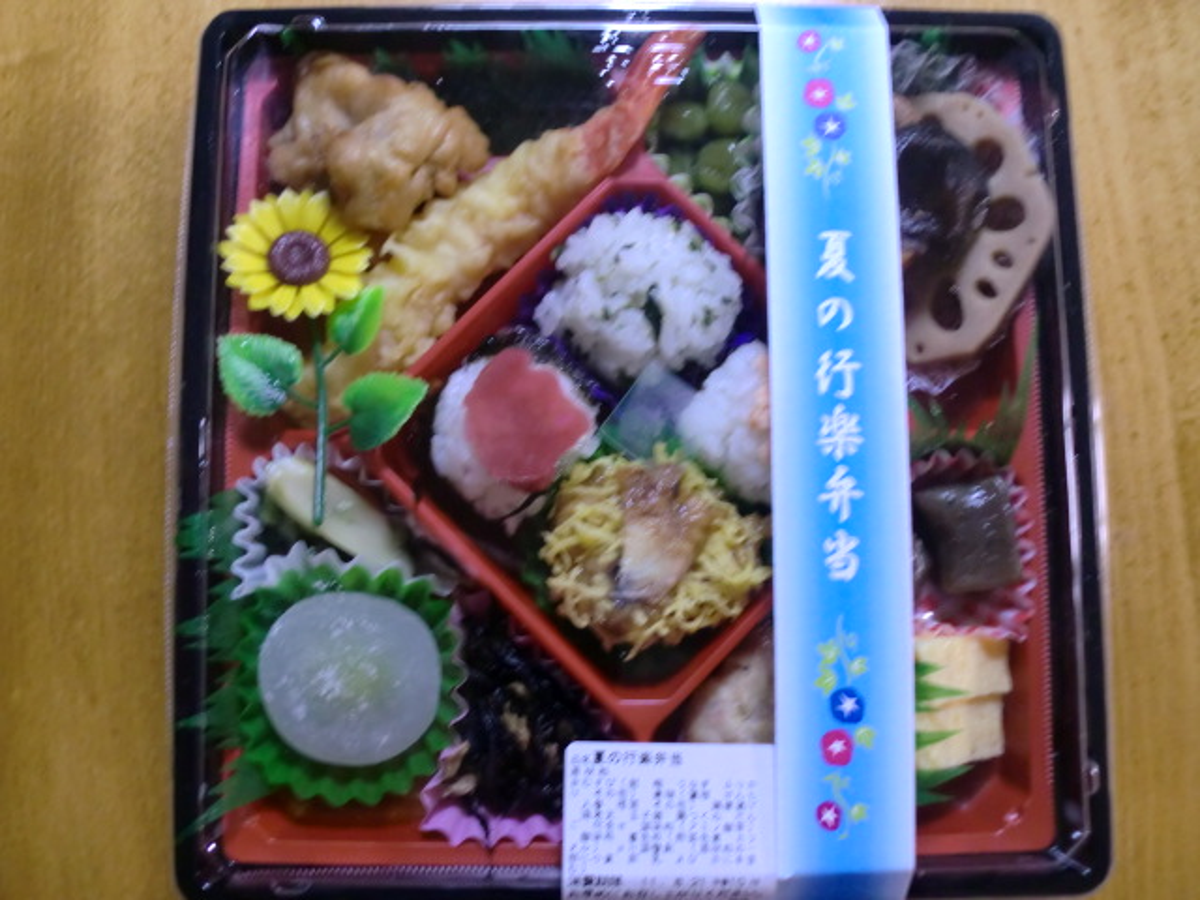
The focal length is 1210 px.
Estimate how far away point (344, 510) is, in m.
0.32
